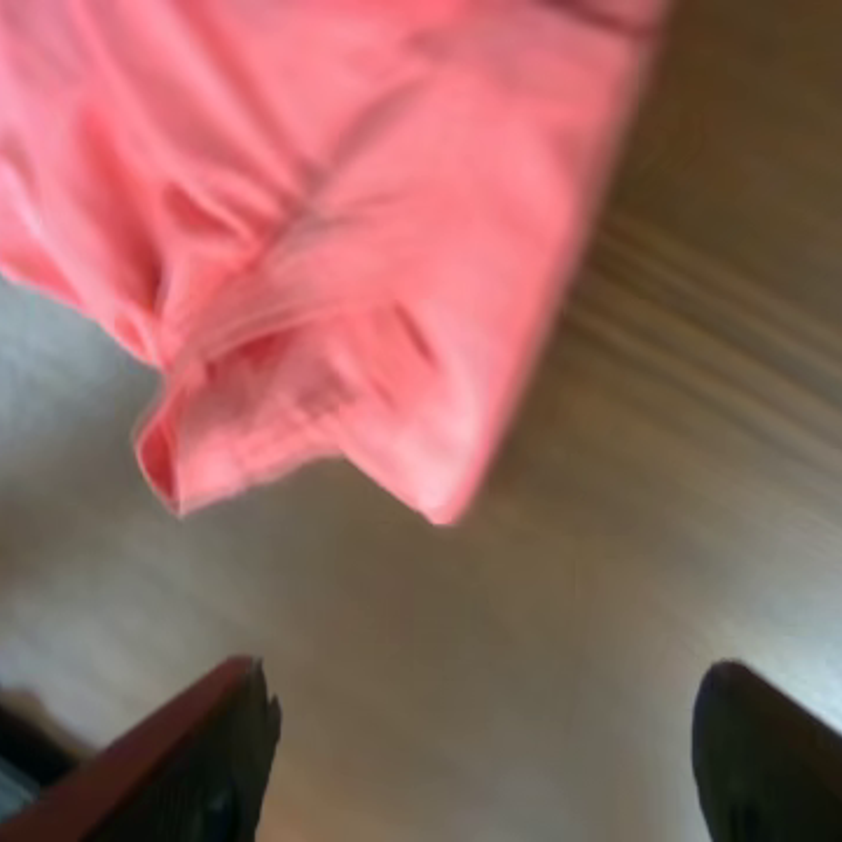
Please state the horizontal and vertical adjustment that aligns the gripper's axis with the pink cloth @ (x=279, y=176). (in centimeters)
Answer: left by 5, up by 5
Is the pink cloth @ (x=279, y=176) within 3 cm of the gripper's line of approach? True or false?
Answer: False.
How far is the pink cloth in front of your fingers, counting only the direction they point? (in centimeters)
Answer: 14
